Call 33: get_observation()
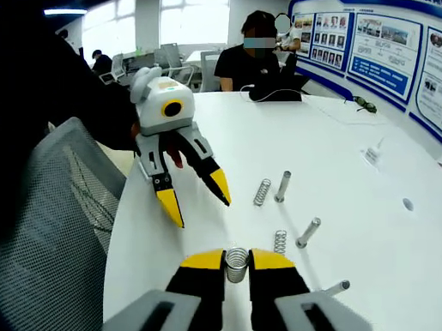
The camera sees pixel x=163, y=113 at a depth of 0.203 m.
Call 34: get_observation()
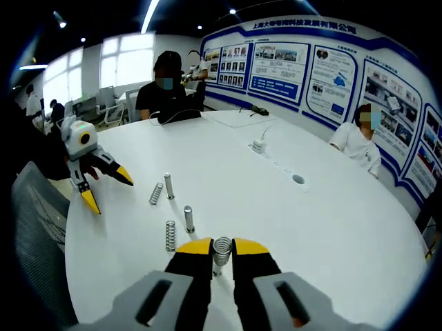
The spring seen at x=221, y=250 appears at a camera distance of 0.108 m.
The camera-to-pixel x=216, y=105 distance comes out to 3.734 m.
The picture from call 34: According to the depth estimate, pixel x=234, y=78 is 2.803 m from the camera.
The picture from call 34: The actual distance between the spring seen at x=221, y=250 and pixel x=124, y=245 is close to 0.183 m.
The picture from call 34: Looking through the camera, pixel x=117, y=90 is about 2.964 m away.
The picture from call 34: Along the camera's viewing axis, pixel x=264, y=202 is 0.295 m out.
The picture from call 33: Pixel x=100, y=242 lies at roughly 0.222 m from the camera.
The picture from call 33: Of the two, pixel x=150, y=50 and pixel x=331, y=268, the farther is pixel x=150, y=50.
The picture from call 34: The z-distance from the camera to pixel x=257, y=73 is 2.234 m.
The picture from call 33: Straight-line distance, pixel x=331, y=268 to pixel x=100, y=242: 0.343 m.
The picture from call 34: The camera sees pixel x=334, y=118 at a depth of 1.432 m.
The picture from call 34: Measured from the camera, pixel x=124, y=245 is 0.173 m away.
